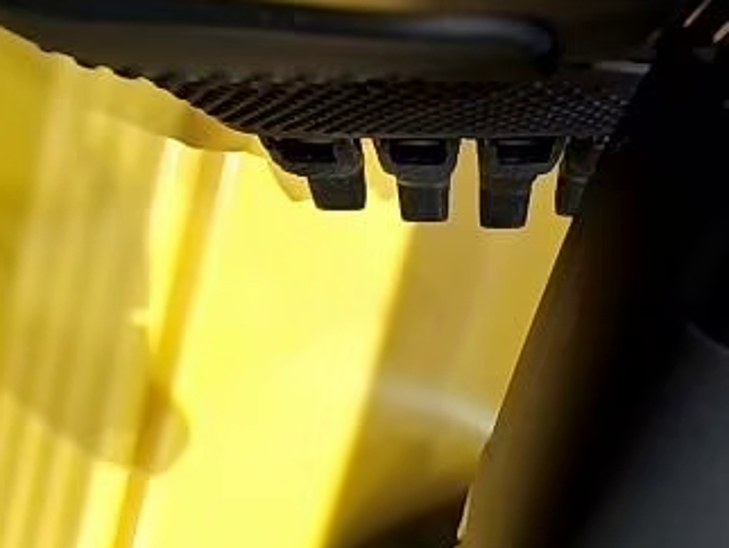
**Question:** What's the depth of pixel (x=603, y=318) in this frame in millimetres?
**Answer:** Roughly 67 millimetres.

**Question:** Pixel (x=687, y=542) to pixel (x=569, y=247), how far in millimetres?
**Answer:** Roughly 34 millimetres.

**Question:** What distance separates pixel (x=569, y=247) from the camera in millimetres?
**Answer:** It's 74 millimetres away.

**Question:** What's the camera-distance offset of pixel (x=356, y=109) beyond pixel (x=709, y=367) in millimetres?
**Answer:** By about 29 millimetres.

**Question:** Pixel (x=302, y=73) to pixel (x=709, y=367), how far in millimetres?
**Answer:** Somewhere around 49 millimetres.

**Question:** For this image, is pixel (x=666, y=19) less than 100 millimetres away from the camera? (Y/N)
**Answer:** Y.

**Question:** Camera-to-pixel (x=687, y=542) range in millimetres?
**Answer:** Roughly 69 millimetres.

